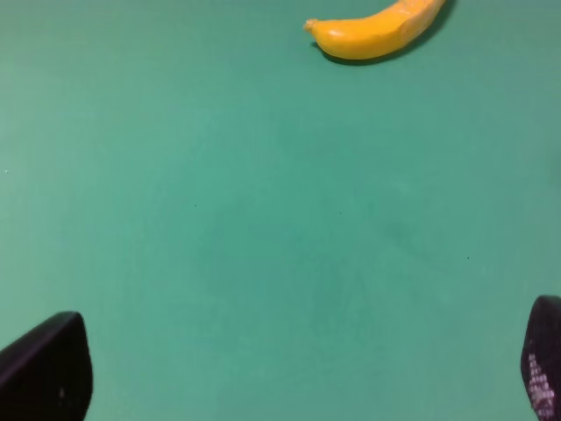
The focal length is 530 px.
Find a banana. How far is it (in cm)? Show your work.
Position in the image: (377, 30)
Edge pixels: (317, 44), (434, 19)
Span in pixels = √((434 - 317)² + (44 - 19)²) = 120 px
Real span ≈ 11.4 cm
Depth = focal length · real span / span in pixels = 530 · 11.4 / 120 = 50.4 cm
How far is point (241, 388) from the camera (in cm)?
34.8
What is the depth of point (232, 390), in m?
0.35
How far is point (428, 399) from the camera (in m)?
0.34
